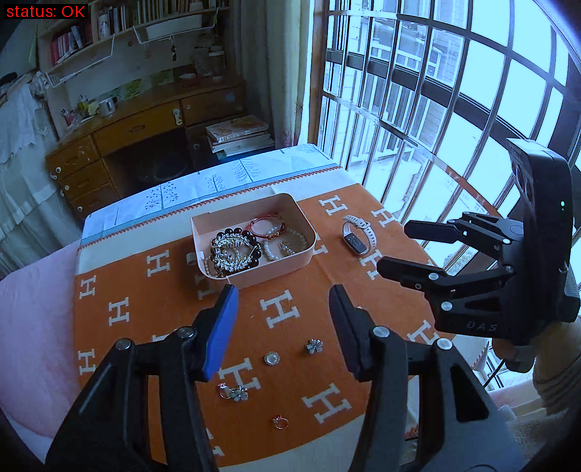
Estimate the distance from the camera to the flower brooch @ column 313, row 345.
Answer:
25.4 centimeters
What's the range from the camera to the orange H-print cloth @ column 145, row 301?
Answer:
29.4 centimeters
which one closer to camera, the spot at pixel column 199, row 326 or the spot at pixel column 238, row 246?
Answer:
The spot at pixel column 199, row 326
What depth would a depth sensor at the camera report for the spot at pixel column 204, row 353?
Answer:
6.5 centimeters
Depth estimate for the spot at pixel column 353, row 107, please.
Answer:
74.7 centimeters
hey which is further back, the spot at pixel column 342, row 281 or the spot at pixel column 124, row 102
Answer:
The spot at pixel column 124, row 102
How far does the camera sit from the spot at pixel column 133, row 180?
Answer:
119.7 centimeters
